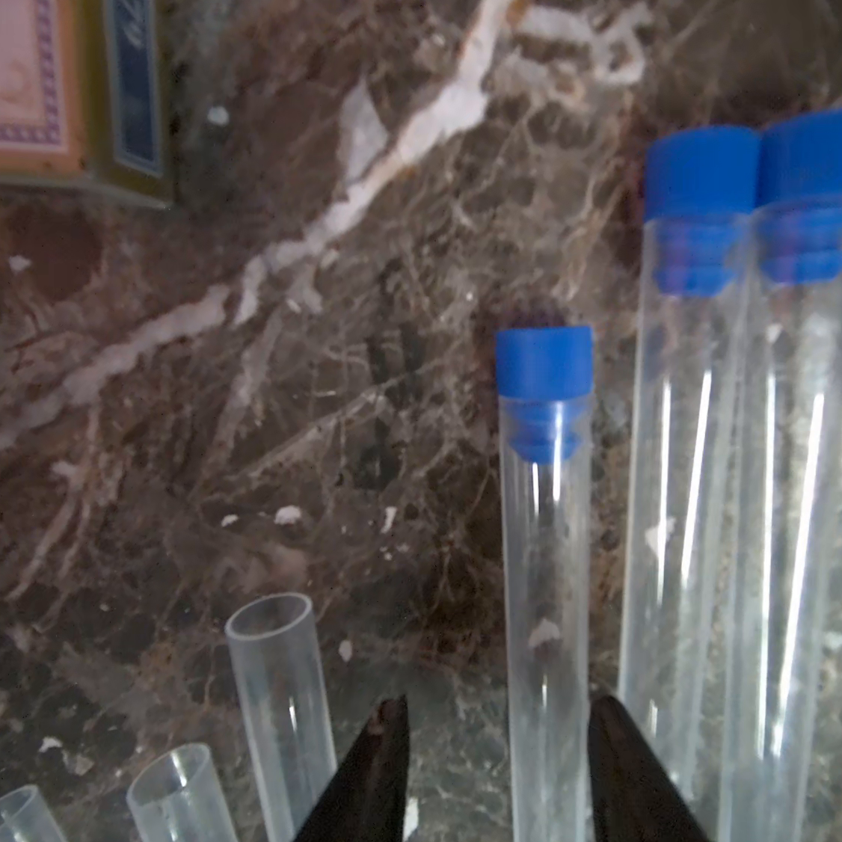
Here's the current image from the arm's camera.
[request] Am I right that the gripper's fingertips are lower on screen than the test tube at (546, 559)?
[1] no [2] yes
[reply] 2
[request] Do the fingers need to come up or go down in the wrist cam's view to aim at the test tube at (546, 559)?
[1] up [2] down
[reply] 1
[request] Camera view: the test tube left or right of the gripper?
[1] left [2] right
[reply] 2
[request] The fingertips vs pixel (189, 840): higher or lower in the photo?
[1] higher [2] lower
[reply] 1
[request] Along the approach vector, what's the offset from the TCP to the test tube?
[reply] 1.4 cm
